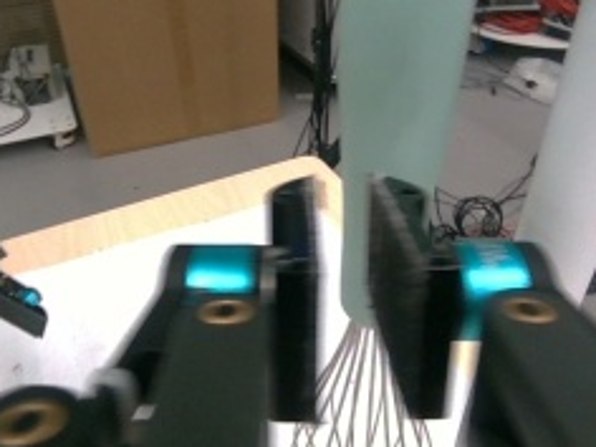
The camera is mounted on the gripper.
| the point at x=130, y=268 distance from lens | 603 millimeters |
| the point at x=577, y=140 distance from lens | 104 millimeters |
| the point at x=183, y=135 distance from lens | 2078 millimeters |
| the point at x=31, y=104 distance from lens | 2113 millimeters |
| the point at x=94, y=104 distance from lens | 1884 millimeters |
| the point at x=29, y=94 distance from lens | 2123 millimeters |
